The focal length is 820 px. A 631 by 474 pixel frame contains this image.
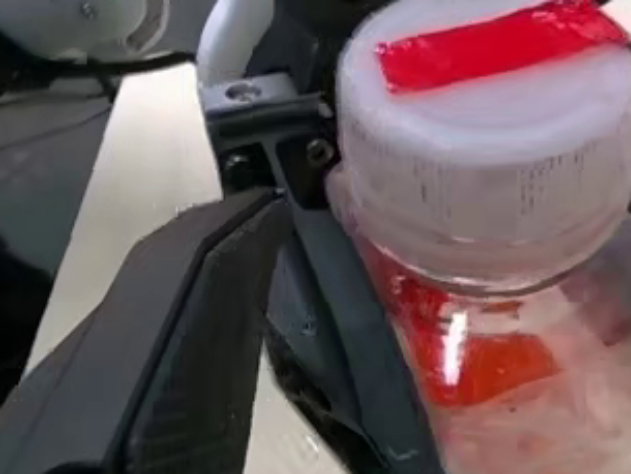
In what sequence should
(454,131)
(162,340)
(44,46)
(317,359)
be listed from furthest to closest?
(44,46)
(317,359)
(454,131)
(162,340)

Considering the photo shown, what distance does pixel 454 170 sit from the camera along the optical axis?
0.302ft

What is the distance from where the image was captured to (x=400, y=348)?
0.114 meters

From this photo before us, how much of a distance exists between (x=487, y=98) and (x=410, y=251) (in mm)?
23

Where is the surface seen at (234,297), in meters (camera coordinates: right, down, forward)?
(-0.008, 0.006, 0.085)

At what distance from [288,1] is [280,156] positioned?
0.035 metres

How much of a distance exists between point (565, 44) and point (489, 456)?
0.058 metres

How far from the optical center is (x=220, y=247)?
84 mm

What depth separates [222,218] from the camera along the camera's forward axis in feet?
0.293

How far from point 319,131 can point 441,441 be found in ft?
0.209

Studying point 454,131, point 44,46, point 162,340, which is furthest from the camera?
point 44,46

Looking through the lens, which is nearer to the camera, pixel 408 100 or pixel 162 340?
pixel 162 340

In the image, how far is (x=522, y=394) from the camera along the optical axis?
11.0 centimetres

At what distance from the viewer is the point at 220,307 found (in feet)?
0.264

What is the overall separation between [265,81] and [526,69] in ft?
0.242

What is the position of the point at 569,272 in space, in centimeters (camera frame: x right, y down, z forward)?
(3.3, 0.5, 10.5)

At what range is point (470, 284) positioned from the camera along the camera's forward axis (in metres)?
0.105

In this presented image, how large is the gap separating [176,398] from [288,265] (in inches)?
2.49

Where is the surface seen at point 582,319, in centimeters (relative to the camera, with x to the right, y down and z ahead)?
(3.6, 1.1, 10.8)

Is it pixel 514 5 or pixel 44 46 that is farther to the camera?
pixel 44 46

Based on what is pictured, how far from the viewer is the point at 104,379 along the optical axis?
0.068 m

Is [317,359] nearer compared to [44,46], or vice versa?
[317,359]

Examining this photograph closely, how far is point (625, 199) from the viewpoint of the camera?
4.01 inches
